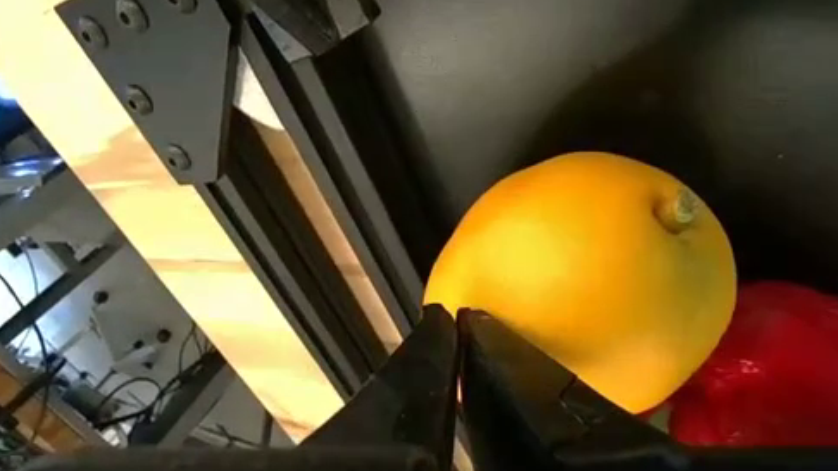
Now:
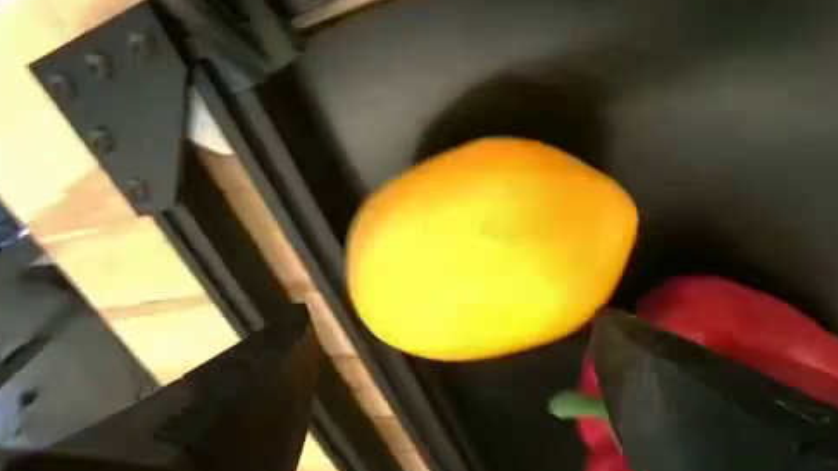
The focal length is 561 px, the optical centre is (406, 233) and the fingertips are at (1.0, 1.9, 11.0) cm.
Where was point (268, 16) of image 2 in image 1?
out of view
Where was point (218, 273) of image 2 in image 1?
[261, 248]
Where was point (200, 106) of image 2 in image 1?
[247, 70]
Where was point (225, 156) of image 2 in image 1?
[274, 130]
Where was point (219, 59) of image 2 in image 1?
[269, 19]
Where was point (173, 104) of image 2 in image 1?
[216, 65]
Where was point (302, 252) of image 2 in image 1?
[354, 238]
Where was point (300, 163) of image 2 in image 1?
[360, 148]
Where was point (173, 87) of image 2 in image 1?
[215, 45]
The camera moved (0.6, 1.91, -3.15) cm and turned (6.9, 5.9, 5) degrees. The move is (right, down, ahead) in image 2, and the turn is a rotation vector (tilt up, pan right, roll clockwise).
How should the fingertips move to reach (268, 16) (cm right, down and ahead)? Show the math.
In image 1: out of view, so can't triangulate
Depth by eye ≈ 14.1 cm
Right of the camera = (x − centre x) × depth ÷ focal length = (268 − 406) × 14.1 ÷ 561 = -3.5 cm
Down from the camera = (y − centre y) × depth ÷ focal length = (16 − 233) × 14.1 ÷ 561 = -5.5 cm
Offset = (right, down, depth) − fingertips = (-3.5, -5.5, 14.1) − (1.0, 1.9, 11.0) = (-4.5, -7.4, 3.1) cm
Between the fingers? no
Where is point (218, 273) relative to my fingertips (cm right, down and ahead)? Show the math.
In image 1: (261, 248)
Lens distortion: small
Corrected for the turn = (261, 248) rotated by (-6.9, -5.9, -5) degrees = (200, 334)
Shift in y = 334 − 273 = 61 px
Pixels from centre = 334 − 233 = 101 px
Depth = (focal length × move down − pixels from centre × move ahead) ÷ shift = (561 × 1.91 − 101 × (-3.15)) ÷ 61 = (1071.51 − (-318.15)) ÷ 61 = 1389.66 ÷ 61 = 22.8 cm
Right of the camera = (x − centre x) × depth ÷ focal length = (218 − 406) × 22.8 ÷ 561 = -7.6 cm
Down from the camera = (y − centre y) × depth ÷ focal length = (273 − 233) × 22.8 ÷ 561 = 1.6 cm
Offset = (right, down, depth) − fingertips = (-7.6, 1.6, 22.8) − (1.0, 1.9, 11.0) = (-8.6, -0.3, 11.8) cm
Between the fingers? no
